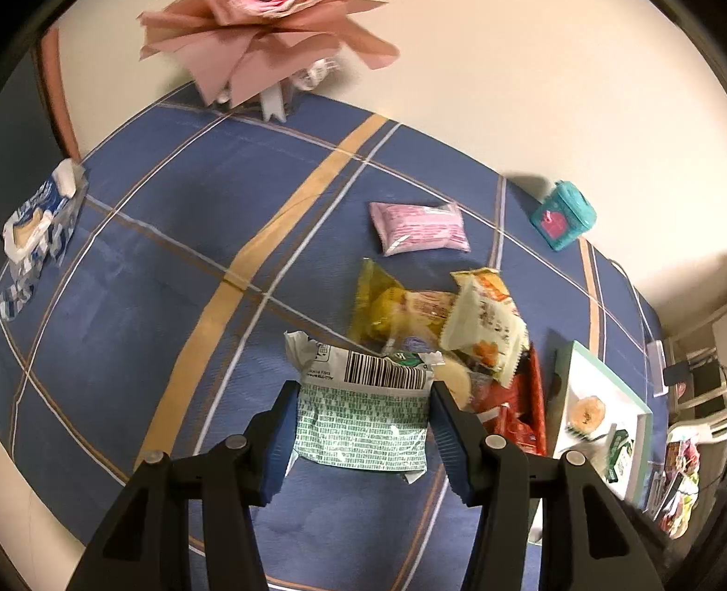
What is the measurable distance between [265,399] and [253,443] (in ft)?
0.47

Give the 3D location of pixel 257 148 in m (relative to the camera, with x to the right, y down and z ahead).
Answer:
(-0.137, -0.194, 0.321)

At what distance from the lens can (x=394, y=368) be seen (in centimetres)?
10.5

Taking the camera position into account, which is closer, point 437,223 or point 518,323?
point 518,323

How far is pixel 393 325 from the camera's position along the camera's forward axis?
20.5cm

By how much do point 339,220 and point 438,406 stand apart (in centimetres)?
23.8

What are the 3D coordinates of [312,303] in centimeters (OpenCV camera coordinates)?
(-4.4, 0.7, 24.5)

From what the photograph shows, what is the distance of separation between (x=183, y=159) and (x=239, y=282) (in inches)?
8.44

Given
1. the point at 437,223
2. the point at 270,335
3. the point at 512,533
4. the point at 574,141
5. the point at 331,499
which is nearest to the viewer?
the point at 512,533

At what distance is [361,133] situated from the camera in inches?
15.06

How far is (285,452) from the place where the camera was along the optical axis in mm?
78

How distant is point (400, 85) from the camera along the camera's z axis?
0.38 metres

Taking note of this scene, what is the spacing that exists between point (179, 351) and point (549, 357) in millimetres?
386

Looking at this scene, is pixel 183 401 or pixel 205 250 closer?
pixel 183 401

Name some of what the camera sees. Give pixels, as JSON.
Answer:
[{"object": "tray", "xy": [643, 404]}]

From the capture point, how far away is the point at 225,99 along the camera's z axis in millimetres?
280

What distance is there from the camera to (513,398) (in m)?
0.23

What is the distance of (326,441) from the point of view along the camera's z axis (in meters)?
0.10
